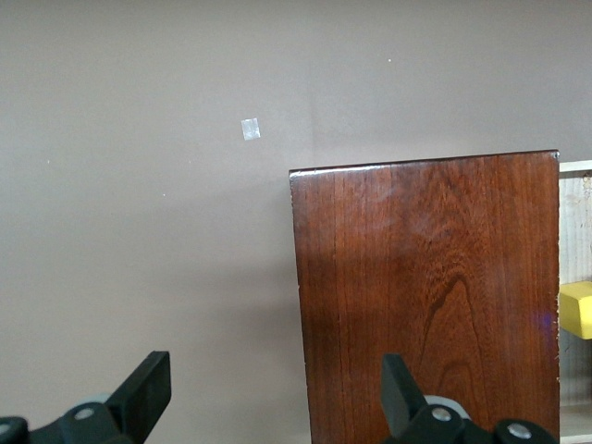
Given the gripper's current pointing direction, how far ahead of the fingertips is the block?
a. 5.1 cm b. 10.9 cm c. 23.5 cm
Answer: c. 23.5 cm
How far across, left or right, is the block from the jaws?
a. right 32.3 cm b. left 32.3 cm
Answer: a. right 32.3 cm
